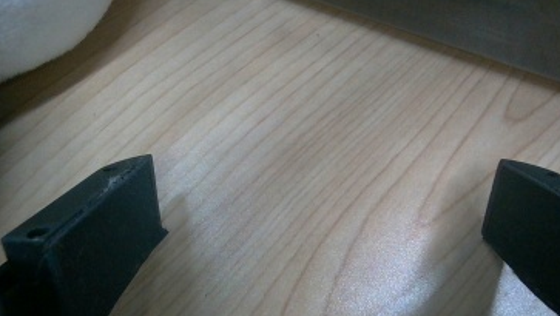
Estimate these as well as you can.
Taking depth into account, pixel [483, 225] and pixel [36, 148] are 13.9cm apart.
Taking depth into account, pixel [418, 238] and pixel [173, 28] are 11.4cm apart.
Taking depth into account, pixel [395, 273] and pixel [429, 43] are 8.5cm apart.
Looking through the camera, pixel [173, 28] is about 13.0cm away.
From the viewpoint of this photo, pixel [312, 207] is 9.8cm away.
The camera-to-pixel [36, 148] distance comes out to 10.9cm.
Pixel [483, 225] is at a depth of 9.2cm.
